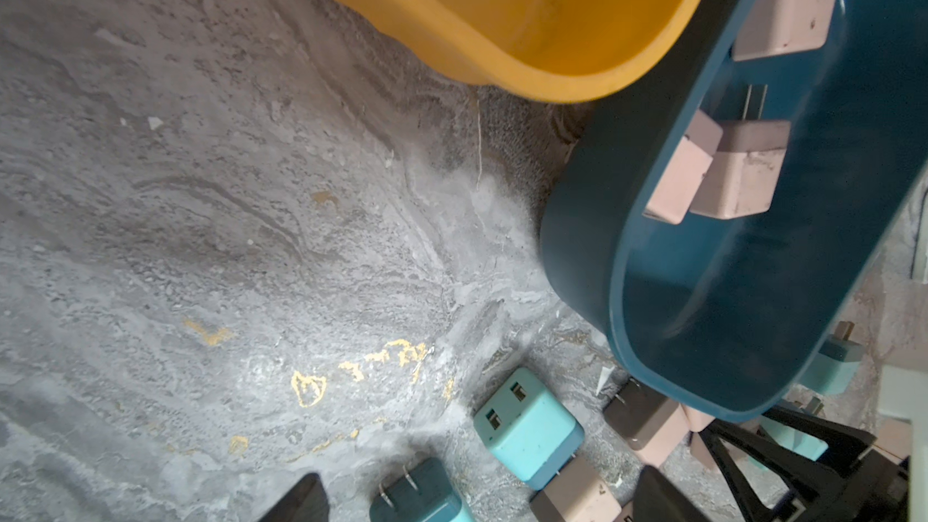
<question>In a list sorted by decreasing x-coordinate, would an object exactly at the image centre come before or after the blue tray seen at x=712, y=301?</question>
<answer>after</answer>
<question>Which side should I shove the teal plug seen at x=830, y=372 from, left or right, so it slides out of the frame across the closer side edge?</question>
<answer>left</answer>
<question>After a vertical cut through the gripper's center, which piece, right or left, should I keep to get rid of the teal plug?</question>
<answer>left</answer>
